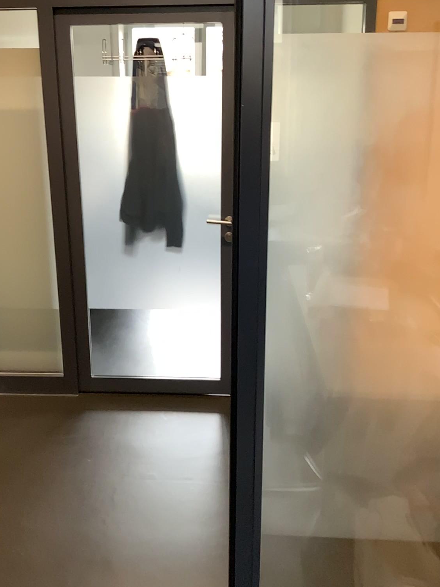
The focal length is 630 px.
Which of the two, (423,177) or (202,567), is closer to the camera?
(202,567)

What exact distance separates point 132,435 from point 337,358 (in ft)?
4.61

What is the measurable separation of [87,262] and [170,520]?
150 cm

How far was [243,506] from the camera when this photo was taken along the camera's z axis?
161 centimetres

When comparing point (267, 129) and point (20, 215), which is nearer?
point (267, 129)

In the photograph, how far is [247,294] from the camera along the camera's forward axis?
4.72 feet

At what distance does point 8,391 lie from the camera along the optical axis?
3.62 metres

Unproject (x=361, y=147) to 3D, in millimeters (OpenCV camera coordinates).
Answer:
(310, -320, 1380)

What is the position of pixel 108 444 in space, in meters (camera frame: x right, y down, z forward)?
(-0.55, 0.74, 3.07)

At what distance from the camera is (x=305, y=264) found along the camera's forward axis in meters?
1.47

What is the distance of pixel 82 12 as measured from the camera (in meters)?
3.02

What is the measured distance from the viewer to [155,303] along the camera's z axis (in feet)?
11.4

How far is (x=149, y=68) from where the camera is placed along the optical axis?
312cm

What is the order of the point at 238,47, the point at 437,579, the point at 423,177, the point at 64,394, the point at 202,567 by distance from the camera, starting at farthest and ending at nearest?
the point at 64,394
the point at 423,177
the point at 202,567
the point at 437,579
the point at 238,47

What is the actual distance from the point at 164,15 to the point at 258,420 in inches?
87.3

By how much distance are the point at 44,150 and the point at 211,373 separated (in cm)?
156

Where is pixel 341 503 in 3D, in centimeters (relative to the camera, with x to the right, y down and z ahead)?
(31, 54, 163)

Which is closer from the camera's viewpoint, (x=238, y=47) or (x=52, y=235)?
(x=238, y=47)

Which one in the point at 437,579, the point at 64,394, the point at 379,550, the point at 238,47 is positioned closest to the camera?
the point at 238,47

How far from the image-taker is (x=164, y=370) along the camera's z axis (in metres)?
3.80

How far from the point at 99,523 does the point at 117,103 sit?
2015 mm

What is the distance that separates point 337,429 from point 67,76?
92.7 inches

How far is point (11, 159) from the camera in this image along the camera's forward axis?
333cm
